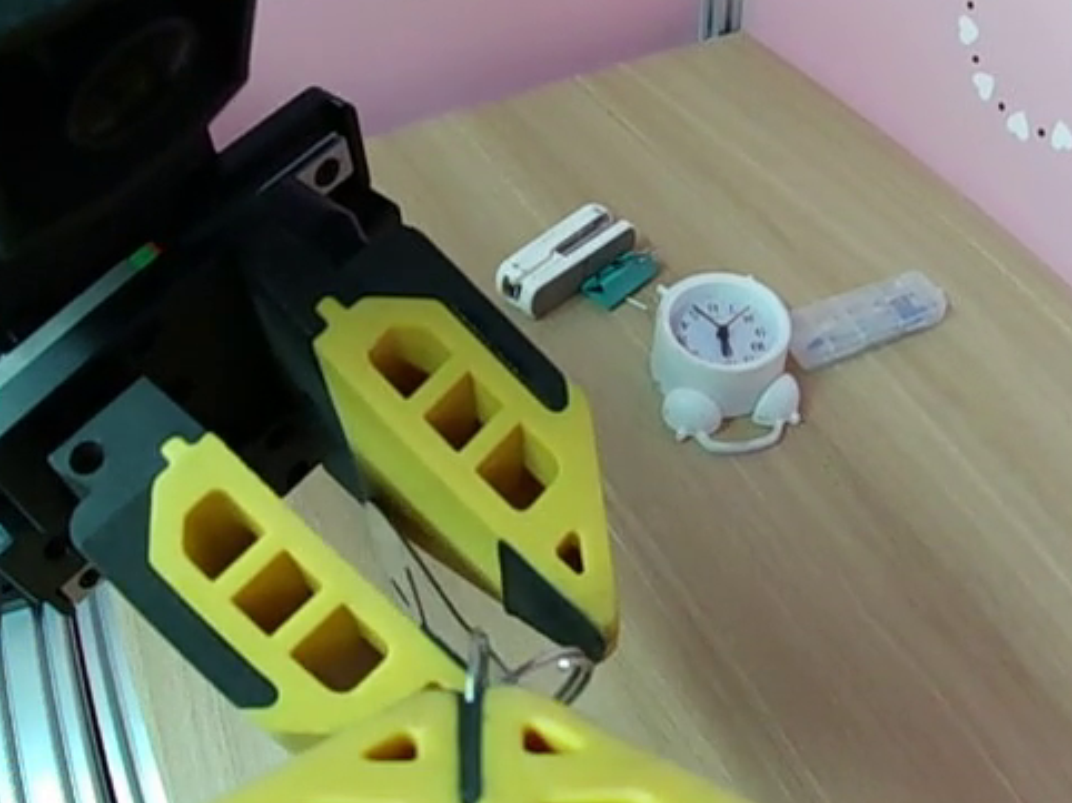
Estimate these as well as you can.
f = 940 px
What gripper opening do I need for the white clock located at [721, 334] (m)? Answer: Roughly 0.082 meters.
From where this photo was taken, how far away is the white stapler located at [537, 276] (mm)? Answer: 623 millimeters from the camera.
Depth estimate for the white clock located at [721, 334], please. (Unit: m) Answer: About 0.567 meters.
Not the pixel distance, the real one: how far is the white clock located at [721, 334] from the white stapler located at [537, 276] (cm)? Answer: ~13.0 centimeters
